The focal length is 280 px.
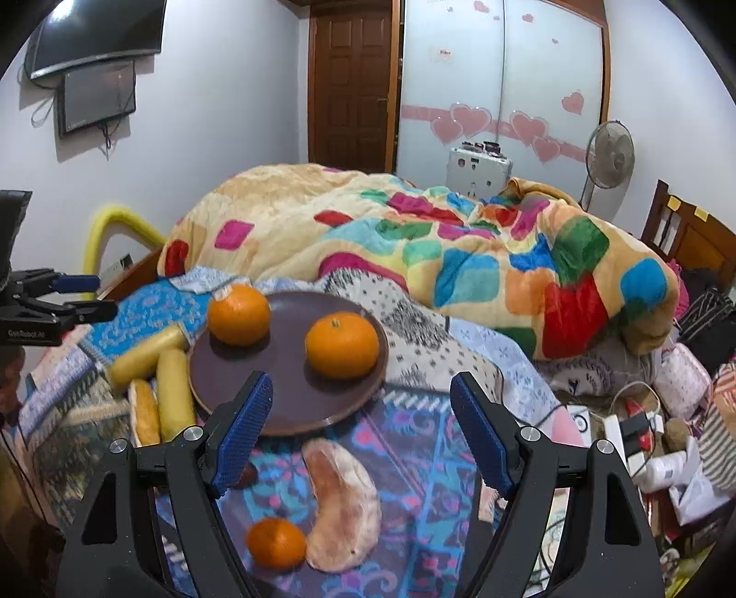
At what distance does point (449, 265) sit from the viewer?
499 millimetres

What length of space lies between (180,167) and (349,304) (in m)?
1.533

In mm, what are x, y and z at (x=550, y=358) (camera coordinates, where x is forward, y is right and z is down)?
(417, 338, 94)

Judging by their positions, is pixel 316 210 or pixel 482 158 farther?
pixel 482 158

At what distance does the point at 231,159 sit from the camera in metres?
1.623

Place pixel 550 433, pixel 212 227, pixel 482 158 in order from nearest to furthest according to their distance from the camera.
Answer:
pixel 550 433 < pixel 212 227 < pixel 482 158

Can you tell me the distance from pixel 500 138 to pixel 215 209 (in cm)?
176.1

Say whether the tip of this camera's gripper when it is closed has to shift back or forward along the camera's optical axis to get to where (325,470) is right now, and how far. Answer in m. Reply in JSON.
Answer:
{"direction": "forward", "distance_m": 0.042}

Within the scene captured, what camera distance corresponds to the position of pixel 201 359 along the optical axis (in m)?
0.246

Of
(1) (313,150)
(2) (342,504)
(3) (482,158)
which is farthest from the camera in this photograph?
(1) (313,150)

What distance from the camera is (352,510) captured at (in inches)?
5.65

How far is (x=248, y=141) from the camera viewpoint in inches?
68.25

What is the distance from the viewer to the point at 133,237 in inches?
41.08

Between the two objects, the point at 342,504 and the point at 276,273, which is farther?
the point at 276,273

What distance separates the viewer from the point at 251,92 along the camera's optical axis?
153.8 cm

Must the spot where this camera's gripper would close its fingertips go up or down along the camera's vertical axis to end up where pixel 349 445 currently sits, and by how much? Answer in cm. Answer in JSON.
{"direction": "down", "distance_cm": 7.2}

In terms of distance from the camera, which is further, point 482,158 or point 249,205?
point 482,158

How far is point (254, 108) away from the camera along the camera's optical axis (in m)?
1.650

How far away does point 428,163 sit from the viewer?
1751mm

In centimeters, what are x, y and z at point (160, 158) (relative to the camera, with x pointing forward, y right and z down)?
(105.9, -102.9, -76.1)

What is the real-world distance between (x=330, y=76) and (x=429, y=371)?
2738 millimetres

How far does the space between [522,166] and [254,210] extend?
1760mm

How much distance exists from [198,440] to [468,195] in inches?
66.83

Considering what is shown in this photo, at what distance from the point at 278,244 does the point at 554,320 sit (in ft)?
1.763

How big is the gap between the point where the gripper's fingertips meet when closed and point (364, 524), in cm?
9.6

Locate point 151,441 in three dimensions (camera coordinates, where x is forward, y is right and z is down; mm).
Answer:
(146, -149, 98)

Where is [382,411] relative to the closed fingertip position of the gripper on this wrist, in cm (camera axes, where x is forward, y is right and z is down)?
(10.0, 1.8, 5.4)
